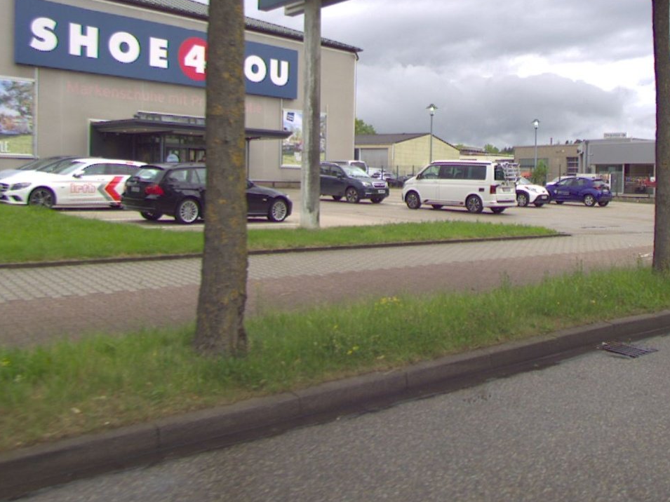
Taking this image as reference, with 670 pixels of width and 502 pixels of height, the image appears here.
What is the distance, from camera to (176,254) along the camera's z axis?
451 inches

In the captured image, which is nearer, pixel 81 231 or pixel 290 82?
pixel 81 231

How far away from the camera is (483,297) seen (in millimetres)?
7379

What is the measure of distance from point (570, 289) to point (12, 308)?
19.9ft

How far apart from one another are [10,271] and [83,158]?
1181cm

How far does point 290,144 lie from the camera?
157 feet

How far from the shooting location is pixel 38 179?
19397 mm

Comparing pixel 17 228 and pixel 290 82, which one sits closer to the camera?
pixel 17 228

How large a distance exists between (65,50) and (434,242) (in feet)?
96.9

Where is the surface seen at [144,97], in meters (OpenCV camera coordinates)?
(-10.87, -8.54, 40.59)

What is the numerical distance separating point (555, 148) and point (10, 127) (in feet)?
191

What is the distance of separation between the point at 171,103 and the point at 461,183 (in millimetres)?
22064

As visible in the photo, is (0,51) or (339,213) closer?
(339,213)

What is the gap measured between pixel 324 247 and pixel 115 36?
3042 centimetres

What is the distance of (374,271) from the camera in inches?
413

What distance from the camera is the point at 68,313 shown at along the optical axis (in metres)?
7.28

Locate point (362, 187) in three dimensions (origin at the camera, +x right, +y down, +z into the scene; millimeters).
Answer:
(1232, -2681, 30239)

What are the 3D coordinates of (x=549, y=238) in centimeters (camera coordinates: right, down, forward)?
(509, -28, 1612)

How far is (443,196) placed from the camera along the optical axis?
26948 millimetres

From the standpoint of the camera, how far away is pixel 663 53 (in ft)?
30.6

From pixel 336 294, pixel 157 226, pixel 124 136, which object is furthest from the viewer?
pixel 124 136

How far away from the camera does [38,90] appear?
3681 centimetres

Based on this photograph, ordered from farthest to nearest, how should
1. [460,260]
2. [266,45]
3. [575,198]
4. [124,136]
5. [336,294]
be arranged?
[266,45]
[124,136]
[575,198]
[460,260]
[336,294]
